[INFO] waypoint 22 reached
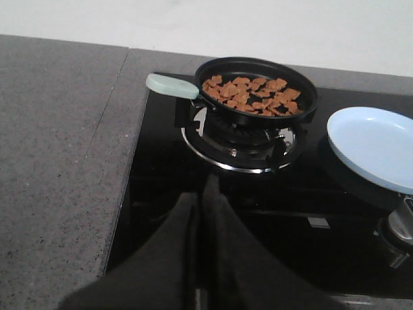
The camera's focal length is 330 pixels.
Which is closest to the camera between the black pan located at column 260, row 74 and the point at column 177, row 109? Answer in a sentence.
The black pan located at column 260, row 74 and the point at column 177, row 109 differ in depth, and the closer of them is the point at column 177, row 109.
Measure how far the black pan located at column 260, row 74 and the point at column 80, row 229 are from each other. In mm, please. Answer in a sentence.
The straight-line distance between the black pan located at column 260, row 74 and the point at column 80, row 229 is 330 millimetres.
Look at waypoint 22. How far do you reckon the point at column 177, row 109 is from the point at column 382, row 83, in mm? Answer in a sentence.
As the crow flies, the point at column 177, row 109 to the point at column 382, row 83 is 490 millimetres.
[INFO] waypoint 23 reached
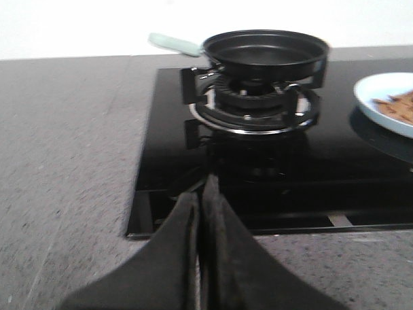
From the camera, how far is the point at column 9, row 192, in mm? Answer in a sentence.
The picture puts the point at column 9, row 192 at a depth of 338 millimetres.
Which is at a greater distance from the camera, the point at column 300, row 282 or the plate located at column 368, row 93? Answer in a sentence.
Between the point at column 300, row 282 and the plate located at column 368, row 93, the more distant from the lens is the plate located at column 368, row 93.
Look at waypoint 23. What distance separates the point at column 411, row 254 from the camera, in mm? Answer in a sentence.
The camera's distance to the point at column 411, row 254 comes out to 265 millimetres.
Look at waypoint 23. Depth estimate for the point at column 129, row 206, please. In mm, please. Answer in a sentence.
As far as I can tell, the point at column 129, row 206 is 317 millimetres from the camera.
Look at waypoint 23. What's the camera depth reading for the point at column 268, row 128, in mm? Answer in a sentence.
The point at column 268, row 128 lies at roughly 408 millimetres from the camera.
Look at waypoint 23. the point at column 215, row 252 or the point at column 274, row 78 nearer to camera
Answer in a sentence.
Of the point at column 215, row 252 and the point at column 274, row 78, nearest the camera position is the point at column 215, row 252.
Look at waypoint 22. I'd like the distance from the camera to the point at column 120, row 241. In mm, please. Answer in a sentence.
The camera is separated from the point at column 120, row 241 by 337 millimetres.
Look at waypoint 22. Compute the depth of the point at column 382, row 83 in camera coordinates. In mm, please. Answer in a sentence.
The point at column 382, row 83 lies at roughly 697 millimetres from the camera.
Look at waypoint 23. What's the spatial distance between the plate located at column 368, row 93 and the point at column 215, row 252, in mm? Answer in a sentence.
The point at column 215, row 252 lies at a distance from the plate located at column 368, row 93 of about 463 millimetres.
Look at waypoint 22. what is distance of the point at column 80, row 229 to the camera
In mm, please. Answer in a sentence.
The distance from the camera to the point at column 80, row 229 is 346 millimetres.
